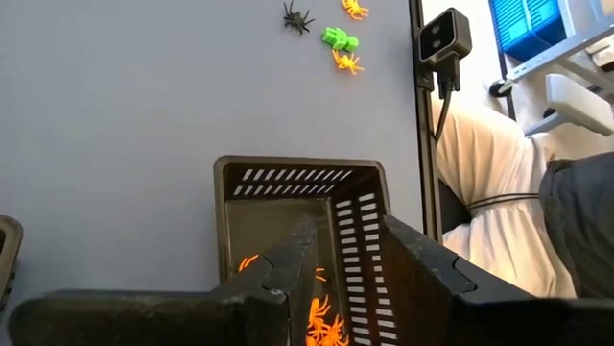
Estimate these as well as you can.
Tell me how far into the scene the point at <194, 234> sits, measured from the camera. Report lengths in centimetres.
19.7 cm
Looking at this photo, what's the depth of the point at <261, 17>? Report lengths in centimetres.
26.4 cm
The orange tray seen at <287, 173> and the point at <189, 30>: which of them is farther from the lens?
the point at <189, 30>
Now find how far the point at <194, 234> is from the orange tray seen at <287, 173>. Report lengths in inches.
2.8 in
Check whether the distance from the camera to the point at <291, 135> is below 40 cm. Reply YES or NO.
YES
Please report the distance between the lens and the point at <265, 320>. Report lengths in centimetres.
4.4 cm
